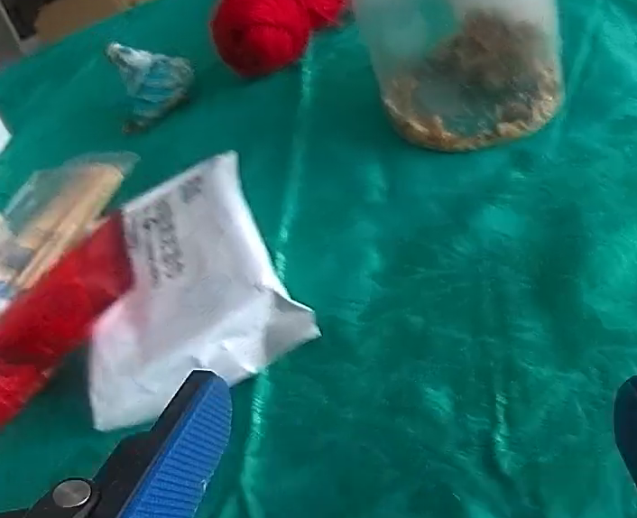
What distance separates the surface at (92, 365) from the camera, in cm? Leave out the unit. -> 18.0
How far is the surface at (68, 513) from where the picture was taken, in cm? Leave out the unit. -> 7.1
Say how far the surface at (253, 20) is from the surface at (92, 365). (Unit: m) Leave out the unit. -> 0.203
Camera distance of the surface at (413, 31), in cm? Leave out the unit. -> 18.6
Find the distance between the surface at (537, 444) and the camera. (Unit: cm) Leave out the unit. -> 12.9
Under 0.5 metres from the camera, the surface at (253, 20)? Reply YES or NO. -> YES
